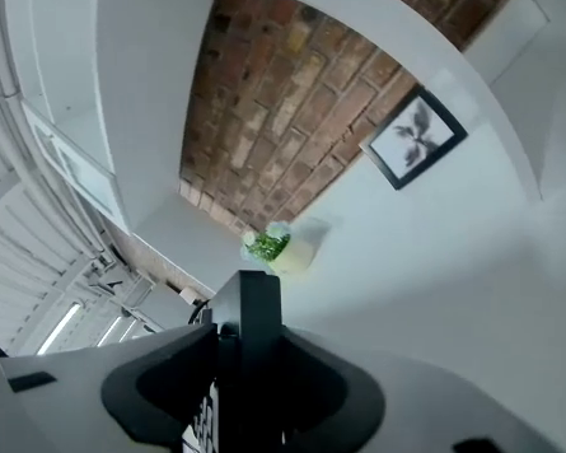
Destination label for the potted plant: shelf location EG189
How much more remote from the camera is the surface at (x=163, y=290) than the surface at (x=220, y=131) in centimeters?
172.1 centimeters
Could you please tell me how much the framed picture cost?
I can't tell the price of the framed picture from a photo.
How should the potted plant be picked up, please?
Gently, by the pot, keeping it upright
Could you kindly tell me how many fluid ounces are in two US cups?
16 US fluid ounces
the surface at (x=309, y=284) further from lens than the spot at pixel (x=257, y=342)
Answer yes or no.
Yes
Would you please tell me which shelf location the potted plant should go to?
EG189
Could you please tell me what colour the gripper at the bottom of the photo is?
Black
